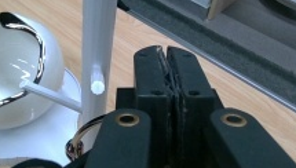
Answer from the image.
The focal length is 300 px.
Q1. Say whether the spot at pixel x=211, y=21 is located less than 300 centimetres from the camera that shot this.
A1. Yes

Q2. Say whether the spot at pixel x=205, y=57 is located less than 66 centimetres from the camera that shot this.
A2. No

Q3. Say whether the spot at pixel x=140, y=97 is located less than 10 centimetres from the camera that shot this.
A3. Yes

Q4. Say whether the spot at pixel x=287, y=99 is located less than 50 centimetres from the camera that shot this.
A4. No

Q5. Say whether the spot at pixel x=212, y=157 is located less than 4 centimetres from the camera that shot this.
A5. No

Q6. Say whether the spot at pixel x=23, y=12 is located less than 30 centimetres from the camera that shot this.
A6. No

